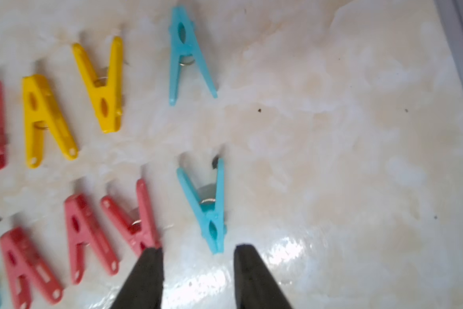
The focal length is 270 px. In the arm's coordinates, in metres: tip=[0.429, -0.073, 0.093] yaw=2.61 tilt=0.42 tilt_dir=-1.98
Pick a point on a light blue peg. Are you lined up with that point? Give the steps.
Light blue peg: at (205, 208)
Going straight down, the gripper lands at: (202, 194)
Offset right in the image ≈ 0.002 m
Offset up in the image ≈ -0.007 m
Image right, in the arm's axes = (cos(yaw), sin(yaw)) = (cos(2.61), sin(2.61)) = (-0.862, 0.507)
Image up, in the arm's axes = (-sin(yaw), cos(yaw)) = (-0.507, -0.862)
Move = offset right * image right + offset up * image up = 0.002 * (-0.862, 0.507) + (-0.007) * (-0.507, -0.862) = (0.002, 0.007) m
Goal = tip + move = (0.429, -0.073) + (0.002, 0.007) = (0.431, -0.066) m
Length of the move = sqrt(0.002^2 + 0.007^2) = 0.007 m
Lined up (within 0.02 m)? 0.007 < 0.02, so yes
